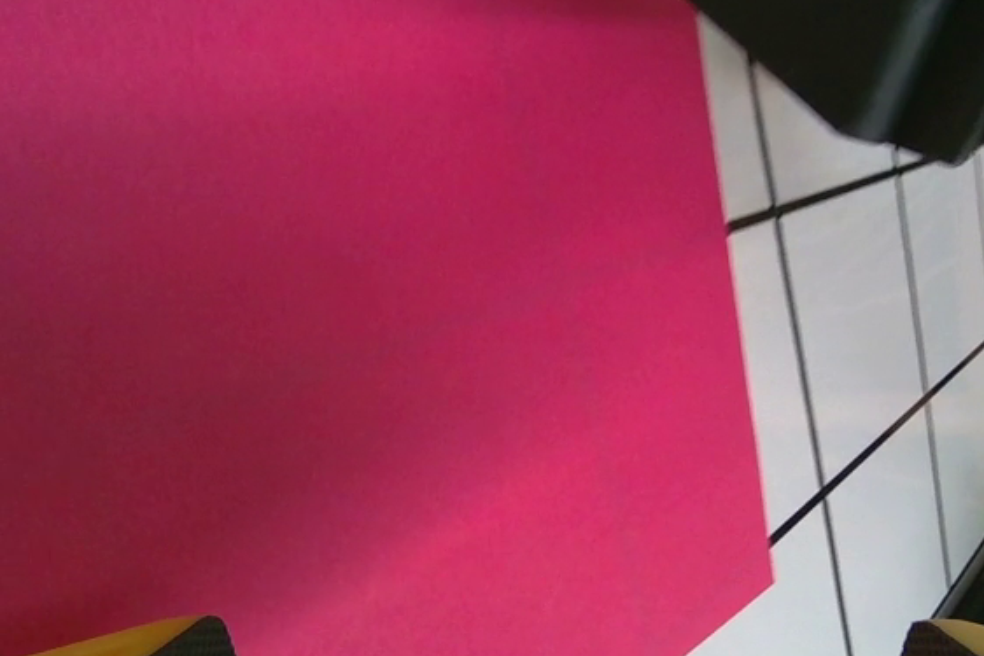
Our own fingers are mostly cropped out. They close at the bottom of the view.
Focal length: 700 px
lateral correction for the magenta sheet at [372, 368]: left
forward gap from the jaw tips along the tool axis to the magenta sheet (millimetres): 50
